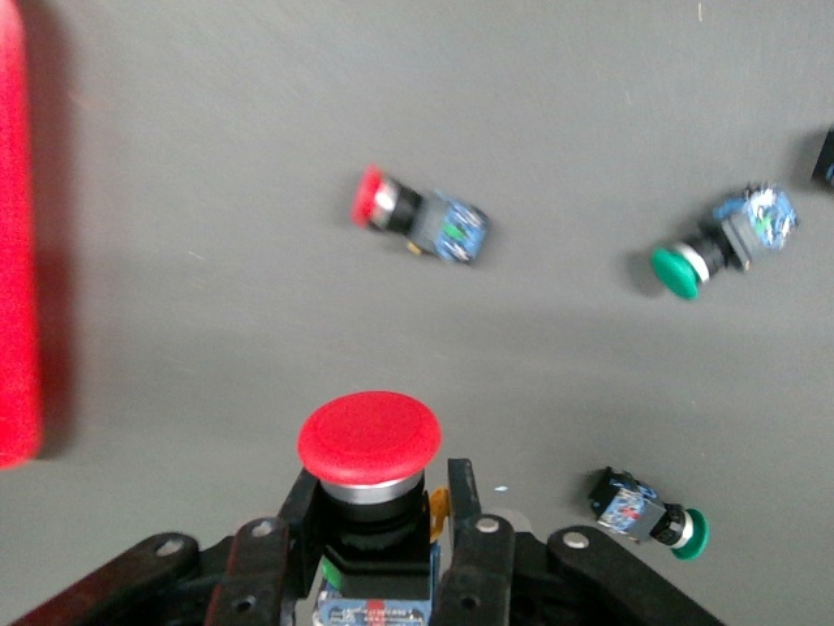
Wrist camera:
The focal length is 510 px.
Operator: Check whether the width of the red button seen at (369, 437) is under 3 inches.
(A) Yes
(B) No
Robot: (A)
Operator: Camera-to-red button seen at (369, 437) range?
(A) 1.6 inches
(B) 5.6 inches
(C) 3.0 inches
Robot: (B)
